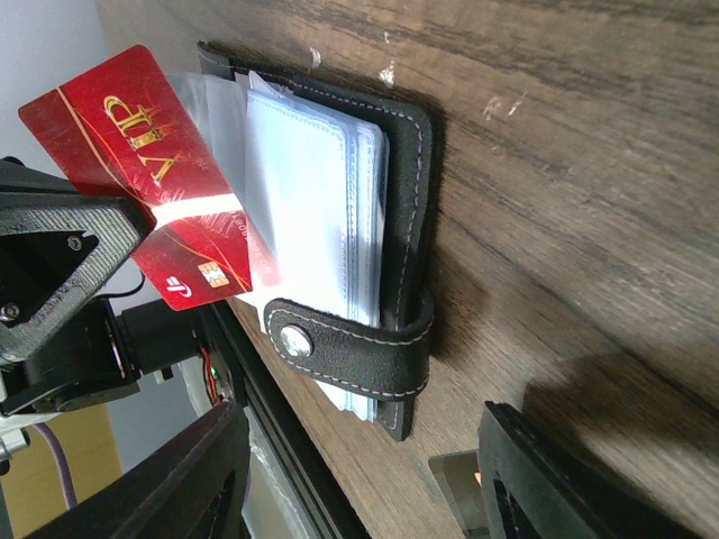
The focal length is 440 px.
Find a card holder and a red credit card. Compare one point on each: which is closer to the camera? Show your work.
Card holder: at (380, 364), depth ≈ 9.7 cm
Red credit card: at (116, 128), depth ≈ 13.3 cm
Depths: 9.7 < 13.3
Closer: card holder
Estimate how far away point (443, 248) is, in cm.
10.0
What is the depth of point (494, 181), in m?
0.082
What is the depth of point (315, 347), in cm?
10.6
